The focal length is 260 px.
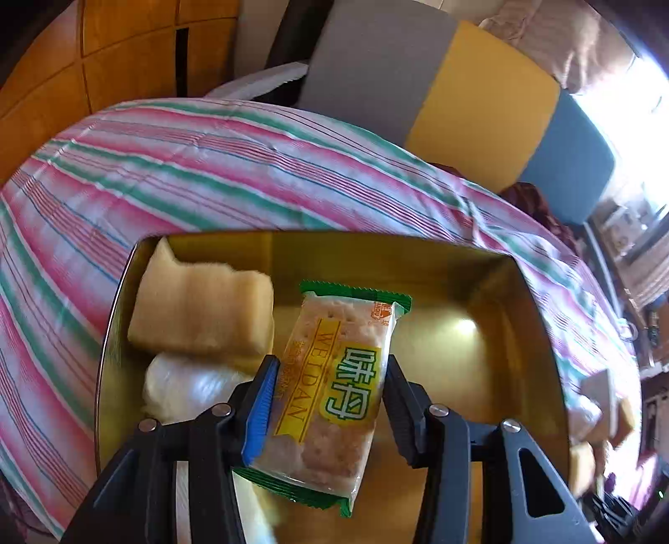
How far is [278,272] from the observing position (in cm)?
16.4

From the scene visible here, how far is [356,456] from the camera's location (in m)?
0.08

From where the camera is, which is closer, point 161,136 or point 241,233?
point 241,233

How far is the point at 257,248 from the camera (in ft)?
0.47

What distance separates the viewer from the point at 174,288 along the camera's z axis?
0.11 meters

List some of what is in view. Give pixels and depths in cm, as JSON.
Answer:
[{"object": "gold-lined box", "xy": [481, 368], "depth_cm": 17.7}, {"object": "white wrapped bun", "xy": [187, 385], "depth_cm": 10.1}, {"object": "yellow sponge", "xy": [201, 310], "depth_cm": 10.7}, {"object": "green-edged cracker packet", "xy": [334, 385], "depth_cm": 10.0}]

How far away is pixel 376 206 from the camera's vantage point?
243 millimetres

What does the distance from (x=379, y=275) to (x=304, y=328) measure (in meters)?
0.09

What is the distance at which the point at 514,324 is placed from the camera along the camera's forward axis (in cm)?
17.8

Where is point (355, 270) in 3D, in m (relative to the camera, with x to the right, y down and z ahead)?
(0.018, -0.015, 0.175)

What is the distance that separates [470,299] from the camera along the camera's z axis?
8.15 inches

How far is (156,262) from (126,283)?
21mm

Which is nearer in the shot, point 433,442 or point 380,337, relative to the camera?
point 433,442

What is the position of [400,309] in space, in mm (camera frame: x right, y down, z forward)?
(36, 9, 125)

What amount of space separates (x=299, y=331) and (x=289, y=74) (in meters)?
0.77

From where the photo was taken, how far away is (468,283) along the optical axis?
20.2 centimetres

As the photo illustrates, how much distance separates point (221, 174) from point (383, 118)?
2.151 feet
